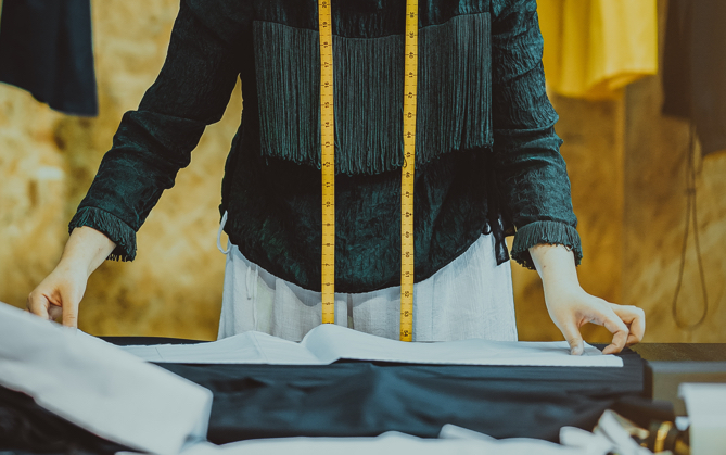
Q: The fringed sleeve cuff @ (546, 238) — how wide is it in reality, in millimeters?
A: Around 92mm.
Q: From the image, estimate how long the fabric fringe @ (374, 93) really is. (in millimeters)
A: Around 348mm.
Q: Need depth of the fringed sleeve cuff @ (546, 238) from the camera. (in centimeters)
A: Around 111.6cm.
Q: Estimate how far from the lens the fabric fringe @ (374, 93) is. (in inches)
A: Around 48.9in.
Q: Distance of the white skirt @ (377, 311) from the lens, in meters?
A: Around 1.307m.
